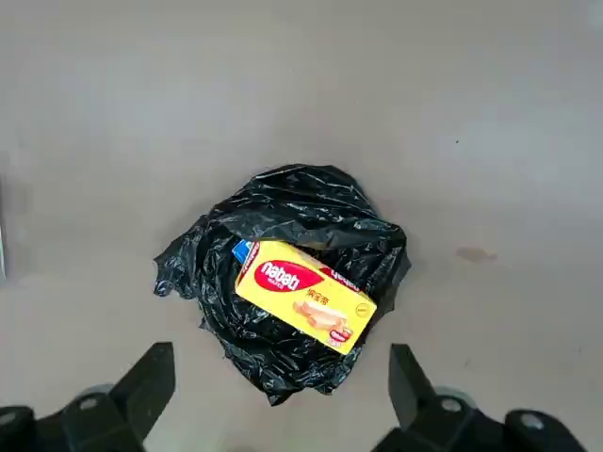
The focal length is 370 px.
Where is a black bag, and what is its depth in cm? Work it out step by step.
Position in the image: (313, 207)
Endpoints: (223, 346), (365, 198)
Span in pixels = √((365 - 223)² + (346 - 198)²) = 205 px
True span ≈ 33.2 cm
Depth = focal length × true span / span in pixels = 370 × 33.2 / 205 = 59.9 cm
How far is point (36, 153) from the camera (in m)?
0.585
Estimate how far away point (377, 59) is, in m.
0.561
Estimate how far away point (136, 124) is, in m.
0.576
